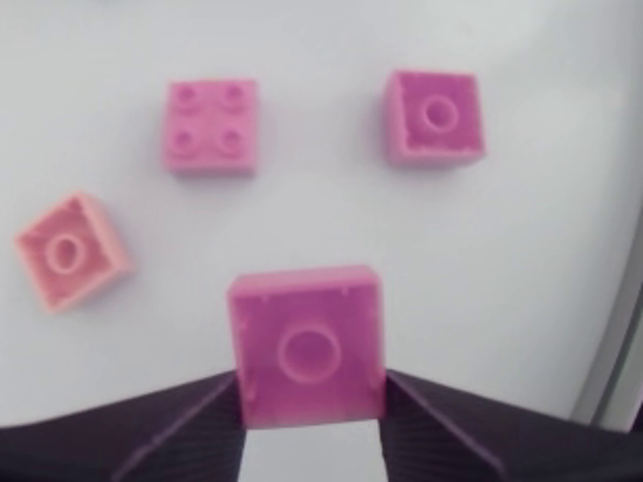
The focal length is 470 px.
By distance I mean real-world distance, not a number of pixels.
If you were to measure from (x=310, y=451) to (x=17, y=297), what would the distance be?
131 mm

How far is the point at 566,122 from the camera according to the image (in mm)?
187

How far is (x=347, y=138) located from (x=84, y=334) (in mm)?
126

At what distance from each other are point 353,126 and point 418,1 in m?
0.068

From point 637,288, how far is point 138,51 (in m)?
0.233

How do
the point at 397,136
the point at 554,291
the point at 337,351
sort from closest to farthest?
1. the point at 337,351
2. the point at 397,136
3. the point at 554,291

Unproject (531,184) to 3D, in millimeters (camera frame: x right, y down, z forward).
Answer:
(87, -24, 183)

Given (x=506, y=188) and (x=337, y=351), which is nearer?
(x=337, y=351)

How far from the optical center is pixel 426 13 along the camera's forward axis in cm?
18.5

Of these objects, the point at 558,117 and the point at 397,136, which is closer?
the point at 397,136

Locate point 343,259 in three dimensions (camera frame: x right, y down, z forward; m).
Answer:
(0.008, 0.007, 0.173)

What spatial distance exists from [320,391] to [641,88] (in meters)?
0.221

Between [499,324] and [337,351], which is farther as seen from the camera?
[499,324]

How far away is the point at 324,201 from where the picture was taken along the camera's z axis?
17.4 cm

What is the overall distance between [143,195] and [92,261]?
34 millimetres

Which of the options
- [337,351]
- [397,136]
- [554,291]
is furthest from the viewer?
[554,291]

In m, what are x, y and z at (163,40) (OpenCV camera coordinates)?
(-0.064, -0.082, 0.174)

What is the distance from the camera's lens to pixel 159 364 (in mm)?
164

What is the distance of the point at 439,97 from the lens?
0.528 ft

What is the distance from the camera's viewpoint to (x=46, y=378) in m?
0.159

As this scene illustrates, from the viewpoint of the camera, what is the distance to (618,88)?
0.629ft

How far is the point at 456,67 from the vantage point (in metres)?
0.184

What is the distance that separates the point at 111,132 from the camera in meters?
0.169
